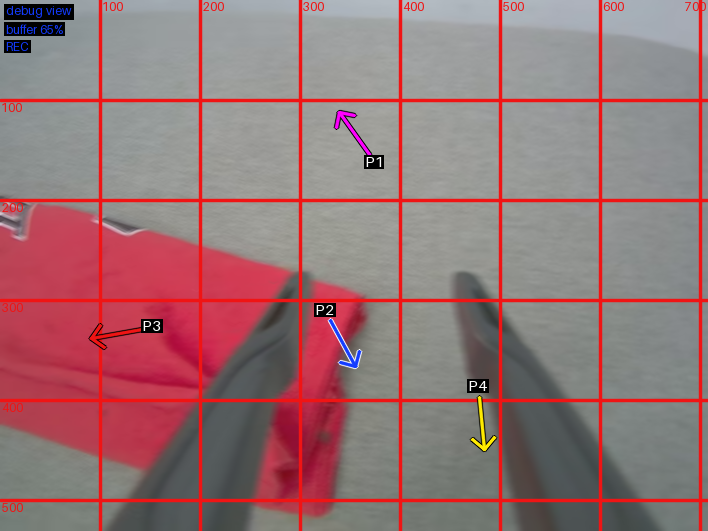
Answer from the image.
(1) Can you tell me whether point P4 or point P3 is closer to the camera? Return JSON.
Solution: {"estimate": "point P4"}
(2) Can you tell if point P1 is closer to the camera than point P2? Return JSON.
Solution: {"estimate": false}
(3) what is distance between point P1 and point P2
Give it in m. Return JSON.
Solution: {"estimate_m": 0.193}
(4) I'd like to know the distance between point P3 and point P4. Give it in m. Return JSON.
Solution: {"estimate_m": 0.224}
